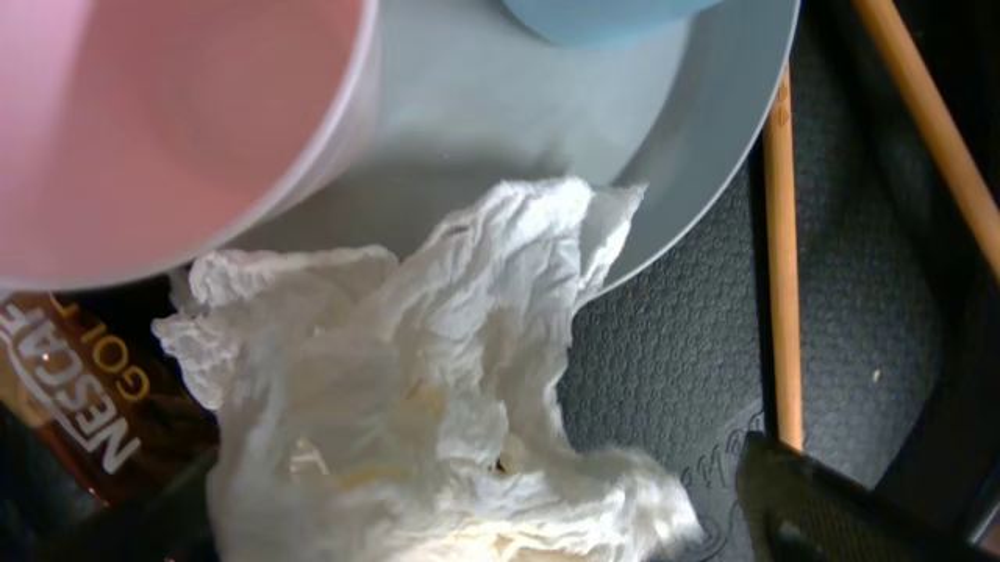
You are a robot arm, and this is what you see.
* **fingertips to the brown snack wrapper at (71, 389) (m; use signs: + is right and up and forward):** -0.087, 0.007, 0.012
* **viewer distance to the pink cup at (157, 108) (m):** 0.118
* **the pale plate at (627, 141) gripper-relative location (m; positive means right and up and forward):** 0.038, 0.044, 0.081
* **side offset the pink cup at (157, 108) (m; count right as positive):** -0.080
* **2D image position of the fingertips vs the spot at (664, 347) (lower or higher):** lower
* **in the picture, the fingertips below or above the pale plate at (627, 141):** below
